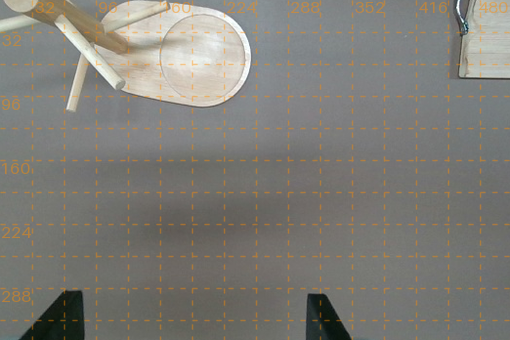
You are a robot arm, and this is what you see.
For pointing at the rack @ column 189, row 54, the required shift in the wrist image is up.
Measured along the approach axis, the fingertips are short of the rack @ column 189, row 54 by 37.2 cm.
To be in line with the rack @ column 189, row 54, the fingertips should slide 3.4 cm left.
